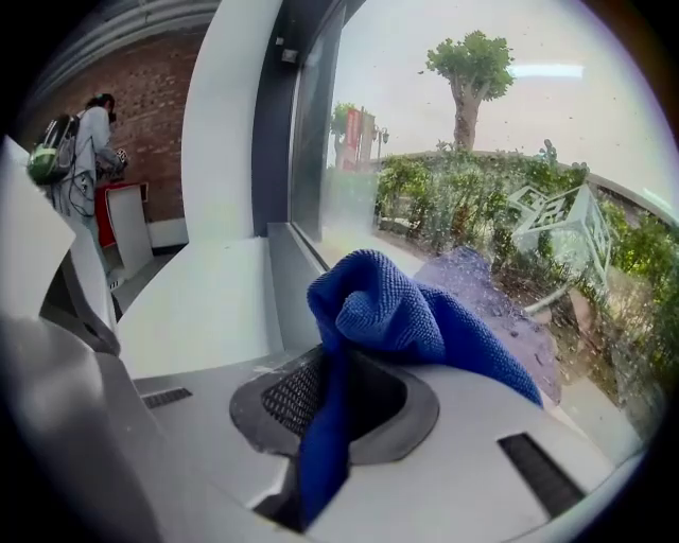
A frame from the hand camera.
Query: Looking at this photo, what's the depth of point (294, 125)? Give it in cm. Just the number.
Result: 40.8
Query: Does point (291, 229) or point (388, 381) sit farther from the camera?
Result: point (291, 229)
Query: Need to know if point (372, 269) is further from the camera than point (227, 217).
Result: No
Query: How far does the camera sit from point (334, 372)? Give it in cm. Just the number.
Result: 9.4
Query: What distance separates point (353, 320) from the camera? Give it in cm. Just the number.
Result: 7.7
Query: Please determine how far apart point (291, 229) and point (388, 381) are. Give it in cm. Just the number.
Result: 47.9
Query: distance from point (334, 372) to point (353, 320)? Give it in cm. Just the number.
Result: 4.8
